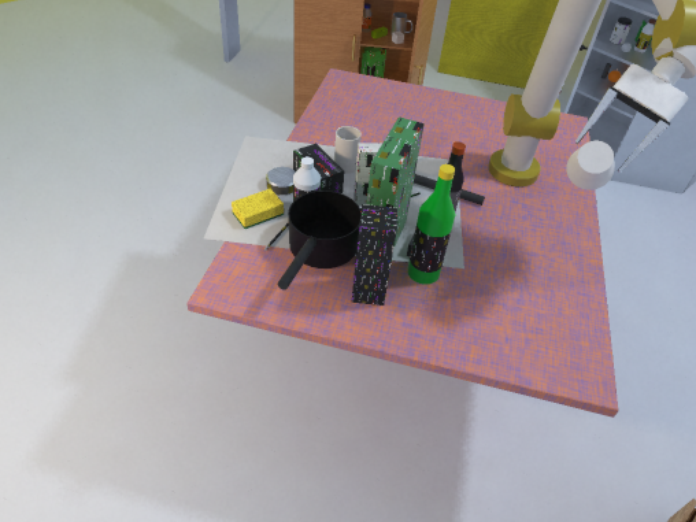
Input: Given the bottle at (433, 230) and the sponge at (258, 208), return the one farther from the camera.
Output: sponge
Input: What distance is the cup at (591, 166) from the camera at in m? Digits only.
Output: 0.99
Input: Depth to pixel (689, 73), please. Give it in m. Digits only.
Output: 0.99
